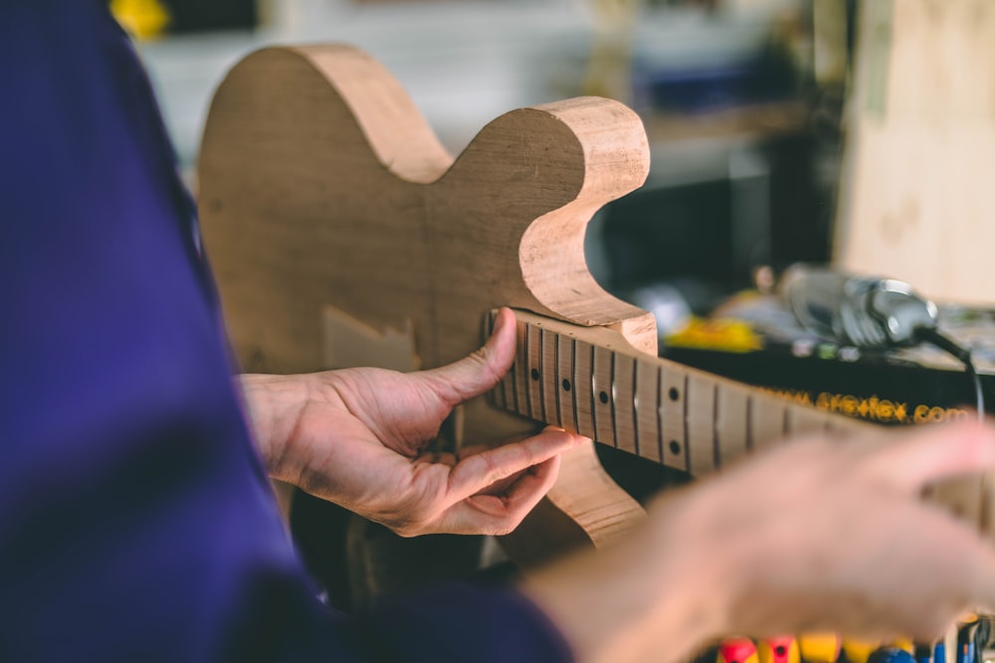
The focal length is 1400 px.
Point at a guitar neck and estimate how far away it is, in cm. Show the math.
Pixel: (646, 400)
Opposite edges: (511, 367), (867, 426)
Apparent size = √((867 - 511)² + (426 - 367)²) = 361 px
Real size ≈ 22.5 cm
Distance = focal length · real size / apparent size = 1400 · 22.5 / 361 = 87.3 cm
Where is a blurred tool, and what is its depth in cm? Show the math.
Pixel: (868, 312)
Opposite edges: (782, 278), (973, 362)
Apparent size = √((973 - 782)² + (362 - 278)²) = 209 px
Real size ≈ 16.9 cm
Distance = focal length · real size / apparent size = 1400 · 16.9 / 209 = 113.2 cm
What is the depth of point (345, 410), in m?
0.969
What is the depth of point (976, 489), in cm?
78.3
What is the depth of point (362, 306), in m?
1.109
